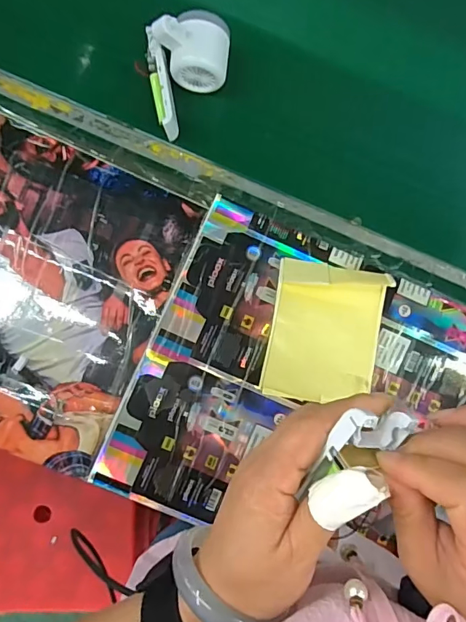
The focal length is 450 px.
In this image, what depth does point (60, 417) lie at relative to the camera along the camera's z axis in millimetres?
459

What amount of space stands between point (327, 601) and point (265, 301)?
0.982 ft

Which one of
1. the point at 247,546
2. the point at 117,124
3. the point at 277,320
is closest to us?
the point at 247,546

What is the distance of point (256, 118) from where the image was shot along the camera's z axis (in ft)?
1.70

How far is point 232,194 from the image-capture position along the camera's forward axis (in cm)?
48.5

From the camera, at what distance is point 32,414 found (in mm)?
457

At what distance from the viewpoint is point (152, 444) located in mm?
459

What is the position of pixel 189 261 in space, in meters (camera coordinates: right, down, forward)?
(-0.045, -0.051, 0.478)

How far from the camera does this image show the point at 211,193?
1.587 ft

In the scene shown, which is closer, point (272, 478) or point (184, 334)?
point (272, 478)

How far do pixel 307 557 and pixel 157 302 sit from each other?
311 millimetres

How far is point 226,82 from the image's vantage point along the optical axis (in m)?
0.52

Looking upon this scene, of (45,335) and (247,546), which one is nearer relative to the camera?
(247,546)

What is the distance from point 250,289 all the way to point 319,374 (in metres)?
0.11

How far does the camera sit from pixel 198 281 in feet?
1.56

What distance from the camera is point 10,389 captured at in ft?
1.50

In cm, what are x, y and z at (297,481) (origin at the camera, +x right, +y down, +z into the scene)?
(3.1, 8.3, 21.7)

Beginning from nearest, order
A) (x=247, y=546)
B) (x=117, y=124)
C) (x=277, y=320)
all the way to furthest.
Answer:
(x=247, y=546) → (x=277, y=320) → (x=117, y=124)

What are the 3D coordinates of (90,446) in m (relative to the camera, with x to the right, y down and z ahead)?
(-0.143, 0.136, 0.456)

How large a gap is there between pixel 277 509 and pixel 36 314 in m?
0.35

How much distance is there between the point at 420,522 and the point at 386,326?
280mm

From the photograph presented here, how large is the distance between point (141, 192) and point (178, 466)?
0.937ft

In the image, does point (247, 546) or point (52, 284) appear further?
point (52, 284)
